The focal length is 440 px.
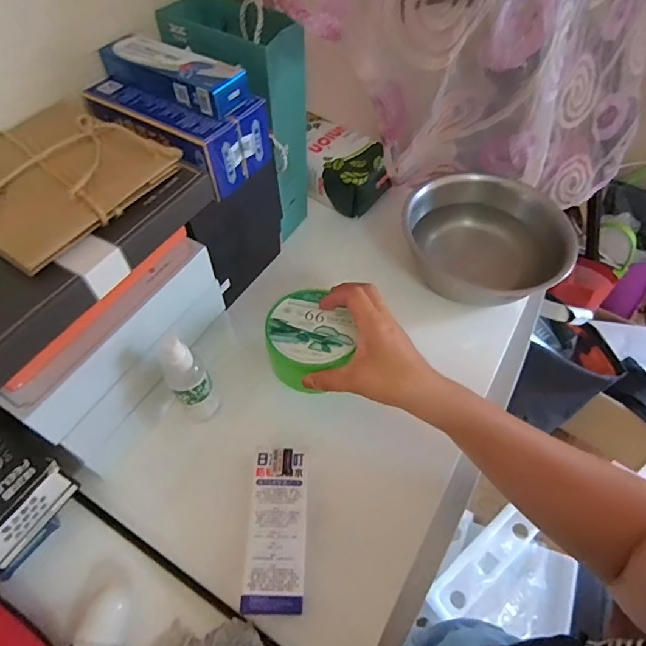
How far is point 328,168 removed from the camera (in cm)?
60.2

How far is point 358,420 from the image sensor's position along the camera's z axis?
49.2 centimetres

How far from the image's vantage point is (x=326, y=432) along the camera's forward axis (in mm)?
484

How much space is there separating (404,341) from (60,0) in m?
0.415

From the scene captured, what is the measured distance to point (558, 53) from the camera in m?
0.459

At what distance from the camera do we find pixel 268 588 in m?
0.362

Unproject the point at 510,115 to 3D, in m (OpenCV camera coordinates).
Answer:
(0.205, -0.228, 0.486)

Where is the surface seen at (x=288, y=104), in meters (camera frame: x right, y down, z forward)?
(-0.039, -0.244, 0.496)

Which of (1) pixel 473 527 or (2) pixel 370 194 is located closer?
(2) pixel 370 194

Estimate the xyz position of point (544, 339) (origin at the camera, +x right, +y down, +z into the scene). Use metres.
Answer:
(0.521, 0.039, 1.043)

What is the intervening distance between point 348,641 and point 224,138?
0.448 meters

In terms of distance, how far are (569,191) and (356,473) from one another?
2.149ft

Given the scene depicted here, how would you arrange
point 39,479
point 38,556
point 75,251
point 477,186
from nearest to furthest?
point 75,251 < point 39,479 < point 38,556 < point 477,186

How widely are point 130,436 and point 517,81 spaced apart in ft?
1.751

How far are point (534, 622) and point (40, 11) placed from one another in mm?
1267

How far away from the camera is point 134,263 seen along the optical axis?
1.094 feet

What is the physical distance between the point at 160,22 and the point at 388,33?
238mm

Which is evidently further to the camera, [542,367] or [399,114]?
[542,367]

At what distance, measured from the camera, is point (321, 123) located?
654 millimetres

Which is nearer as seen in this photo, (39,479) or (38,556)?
(39,479)

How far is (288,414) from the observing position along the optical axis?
488 millimetres

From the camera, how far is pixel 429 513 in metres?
0.455

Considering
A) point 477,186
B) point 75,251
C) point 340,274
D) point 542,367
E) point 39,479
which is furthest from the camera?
point 542,367
